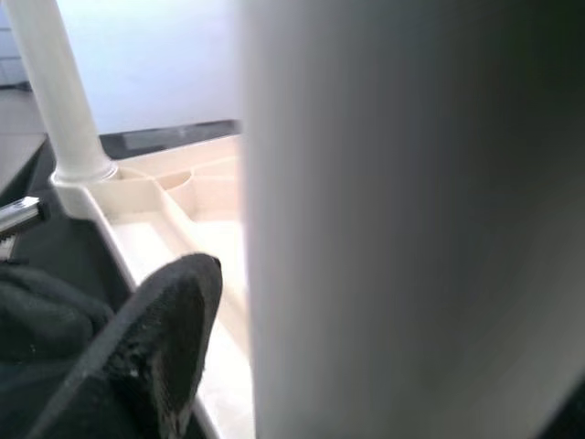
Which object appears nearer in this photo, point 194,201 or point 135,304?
point 135,304

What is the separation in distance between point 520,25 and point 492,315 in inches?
2.00

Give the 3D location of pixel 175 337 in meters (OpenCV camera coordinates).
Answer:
(-0.022, 0.024, 0.070)

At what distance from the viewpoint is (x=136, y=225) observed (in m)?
0.321

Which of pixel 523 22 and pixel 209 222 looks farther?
pixel 209 222

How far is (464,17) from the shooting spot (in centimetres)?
6.7

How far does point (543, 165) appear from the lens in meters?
0.072

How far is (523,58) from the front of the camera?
0.066 m

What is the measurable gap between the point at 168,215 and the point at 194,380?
0.887 feet

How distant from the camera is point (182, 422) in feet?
0.238

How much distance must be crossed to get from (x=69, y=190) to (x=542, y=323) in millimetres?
378

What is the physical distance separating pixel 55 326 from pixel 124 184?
239mm

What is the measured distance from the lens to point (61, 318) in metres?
0.134

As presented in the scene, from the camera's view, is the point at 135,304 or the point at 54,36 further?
the point at 54,36

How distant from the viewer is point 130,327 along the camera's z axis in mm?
64

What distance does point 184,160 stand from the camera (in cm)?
40.4

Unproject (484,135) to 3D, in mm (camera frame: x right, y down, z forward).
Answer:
(38, -15, 72)
